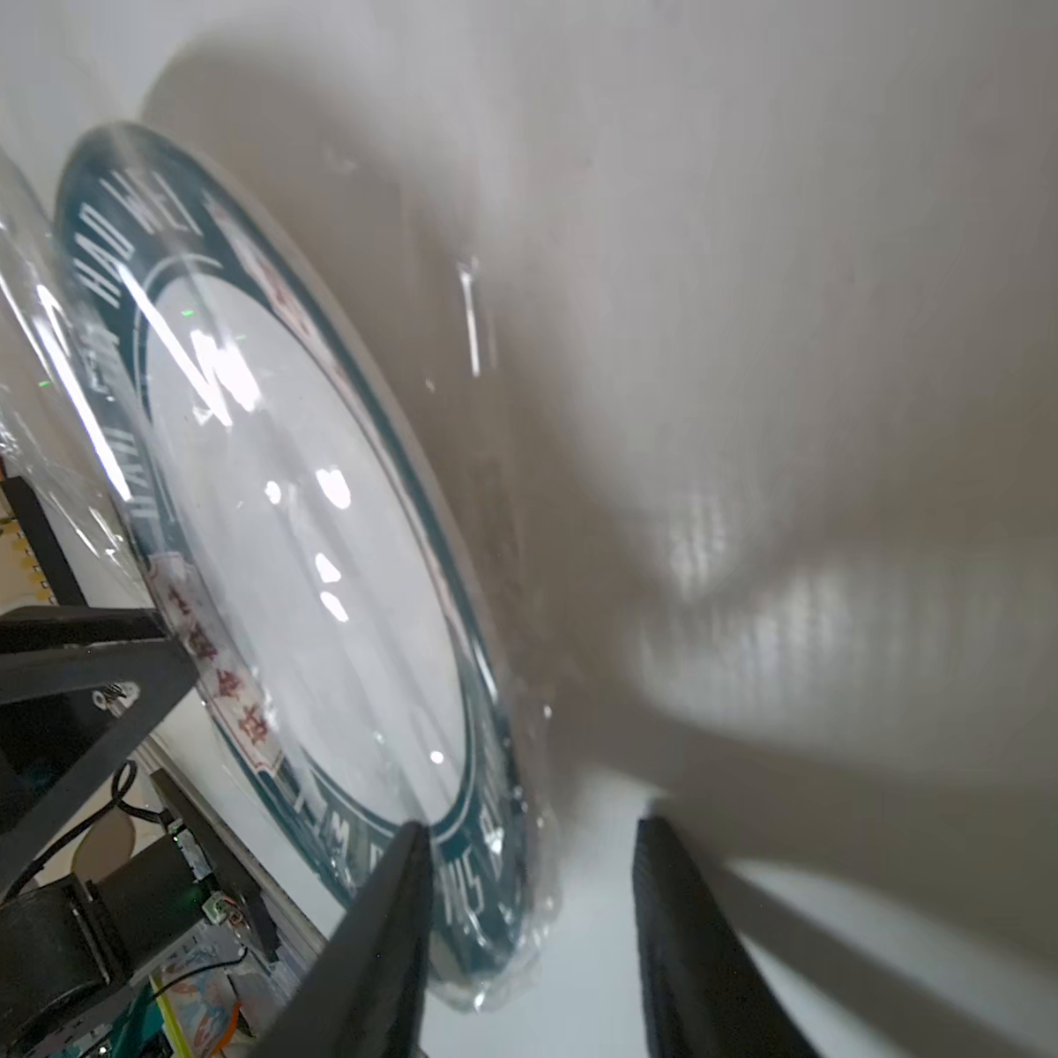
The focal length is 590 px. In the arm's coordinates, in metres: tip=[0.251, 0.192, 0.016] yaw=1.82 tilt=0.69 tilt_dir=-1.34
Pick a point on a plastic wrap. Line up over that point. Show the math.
Plastic wrap: at (129, 332)
Where the gripper would land: (570, 805)
Offset right in the picture ≈ -0.120 m
Offset up in the picture ≈ 0.064 m
Picture right, in the arm's axes = (cos(yaw), sin(yaw)) = (cos(1.82), sin(1.82)) = (-0.247, 0.969)
Picture up, in the arm's axes = (-sin(yaw), cos(yaw)) = (-0.969, -0.247)
Move = offset right * picture right + offset up * picture up = -0.120 * (-0.247, 0.969) + 0.064 * (-0.969, -0.247) = (-0.032, -0.132) m
Goal = tip + move = (0.251, 0.192) + (-0.032, -0.132) = (0.219, 0.060) m
Length of the move = sqrt((-0.032)^2 + (-0.132)^2) = 0.136 m
Lined up to begin with (within 0.02 m)? 0.136 >= 0.02, so no
